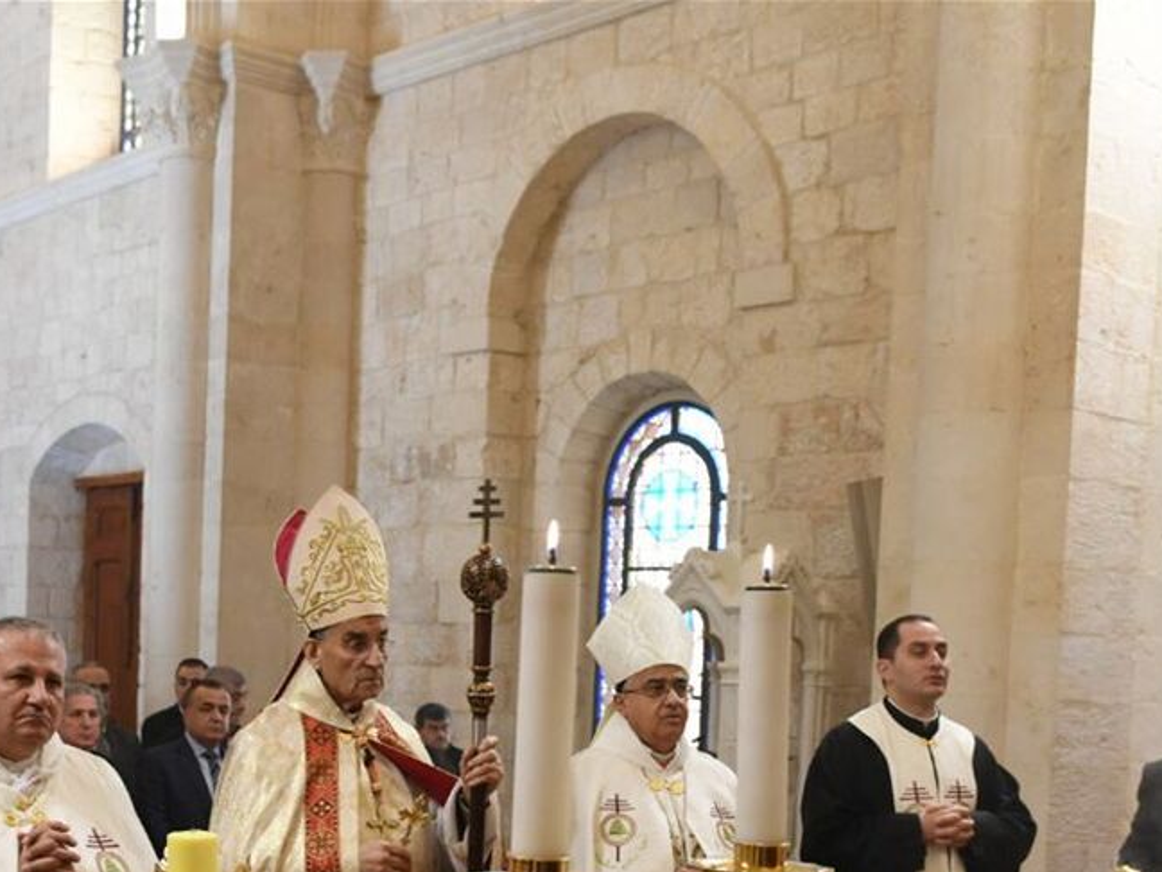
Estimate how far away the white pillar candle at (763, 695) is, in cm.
163.2
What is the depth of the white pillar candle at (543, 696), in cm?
146.6
